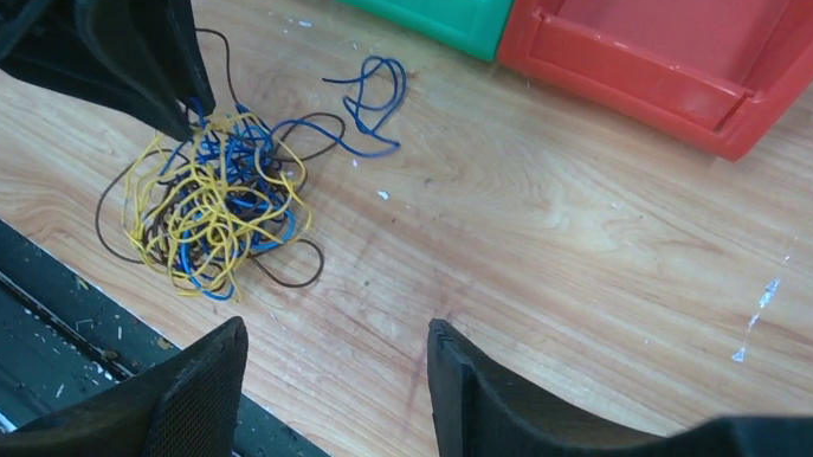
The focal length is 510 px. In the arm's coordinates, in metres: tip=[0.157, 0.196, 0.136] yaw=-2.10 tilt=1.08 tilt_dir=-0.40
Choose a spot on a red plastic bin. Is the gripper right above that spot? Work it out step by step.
Red plastic bin: at (699, 55)
Going straight down, the gripper lands at: (406, 347)
Error right in the picture ≈ 0.154 m
Error up in the picture ≈ 0.145 m
Picture right, in the arm's axes = (cos(yaw), sin(yaw)) = (cos(-2.10), sin(-2.10)) = (-0.505, -0.863)
Picture up, in the arm's axes = (-sin(yaw), cos(yaw)) = (0.863, -0.505)
Move = error right × picture right + error up × picture up = 0.154 × (-0.505, -0.863) + 0.145 × (0.863, -0.505) = (0.047, -0.206) m
New position = tip + move = (0.157, 0.196) + (0.047, -0.206) = (0.204, -0.010) m
Length of the move = √(0.047² + (-0.206)²) = 0.211 m
Lined up (within 0.02 m)? 0.211 ≥ 0.02, so no
